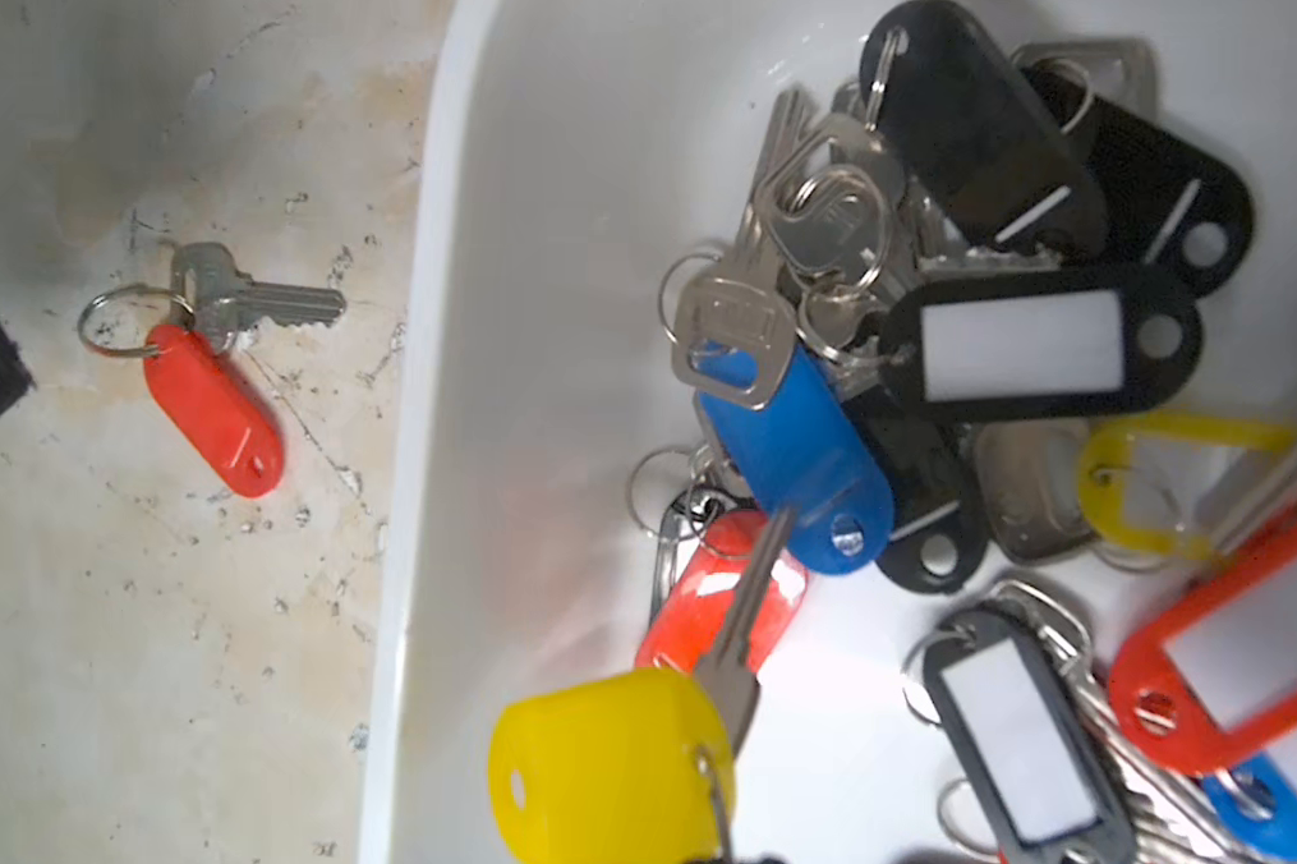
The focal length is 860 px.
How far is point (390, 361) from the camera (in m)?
0.194
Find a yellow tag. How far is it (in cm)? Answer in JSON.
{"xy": [1117, 477], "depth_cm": 14.2}
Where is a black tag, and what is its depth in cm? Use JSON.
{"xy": [997, 162], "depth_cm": 13.2}
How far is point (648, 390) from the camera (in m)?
0.170
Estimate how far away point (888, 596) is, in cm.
15.9
